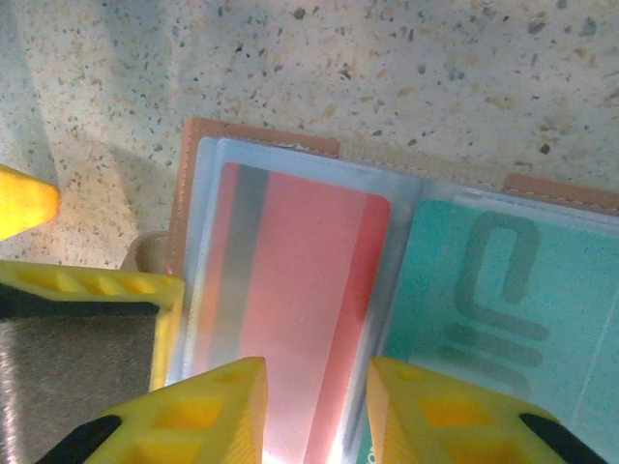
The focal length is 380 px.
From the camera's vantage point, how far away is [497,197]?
0.082 meters

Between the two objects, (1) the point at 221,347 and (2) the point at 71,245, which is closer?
(1) the point at 221,347

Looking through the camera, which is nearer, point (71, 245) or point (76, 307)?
point (76, 307)

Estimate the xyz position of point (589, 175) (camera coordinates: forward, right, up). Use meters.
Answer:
(0.081, 0.060, 0.013)

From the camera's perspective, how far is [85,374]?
8.1 cm

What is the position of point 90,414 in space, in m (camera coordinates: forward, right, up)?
(0.085, -0.050, -0.041)

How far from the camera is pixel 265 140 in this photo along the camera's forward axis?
12.0 cm

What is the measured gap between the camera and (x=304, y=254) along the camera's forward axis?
0.104 m

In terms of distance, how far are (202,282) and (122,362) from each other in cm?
3.7

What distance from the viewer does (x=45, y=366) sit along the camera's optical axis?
2.88 inches

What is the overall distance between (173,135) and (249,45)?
4.3cm

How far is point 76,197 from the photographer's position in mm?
170

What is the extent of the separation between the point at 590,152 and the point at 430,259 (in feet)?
0.134

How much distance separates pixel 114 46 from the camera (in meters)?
0.150

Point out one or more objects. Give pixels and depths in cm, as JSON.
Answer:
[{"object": "open card holder", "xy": [256, 135], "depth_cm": 12.1}, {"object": "red credit card", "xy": [290, 280], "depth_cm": 10.7}]

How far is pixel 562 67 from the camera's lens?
0.269 feet

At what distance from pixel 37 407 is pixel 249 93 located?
99mm
